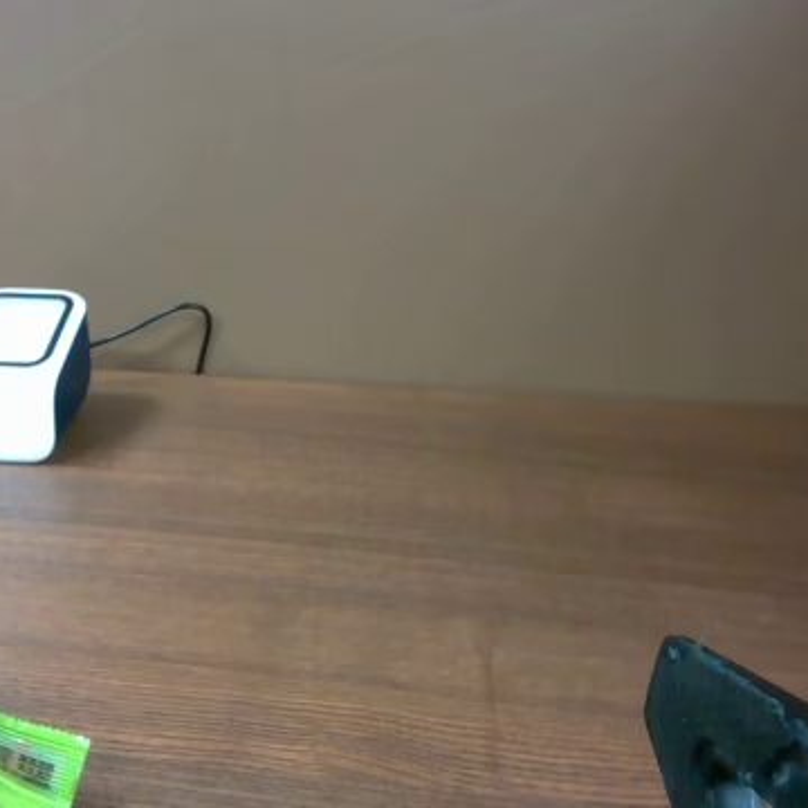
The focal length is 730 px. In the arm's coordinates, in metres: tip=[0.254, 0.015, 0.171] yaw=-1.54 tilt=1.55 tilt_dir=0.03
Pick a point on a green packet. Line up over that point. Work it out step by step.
Green packet: pixel (28, 770)
Where the gripper would land: below the picture
Error right in the picture ≈ -0.099 m
Error up in the picture ≈ 0.116 m
Picture right, in the arm's axes = (cos(yaw), sin(yaw)) = (cos(-1.54), sin(-1.54)) = (0.031, -1.000)
Picture up, in the arm's axes = (-sin(yaw), cos(yaw)) = (1.000, 0.031)
Move = error right × picture right + error up × picture up = -0.099 × (0.031, -1.000) + 0.116 × (1.000, 0.031) = (0.113, 0.103) m
New position = tip + move = (0.254, 0.015) + (0.113, 0.103) = (0.367, 0.118) m
Length of the move = √(0.113² + 0.103²) = 0.153 m
Lined up before the move (within 0.02 m)? 0.153 ≥ 0.02, so no
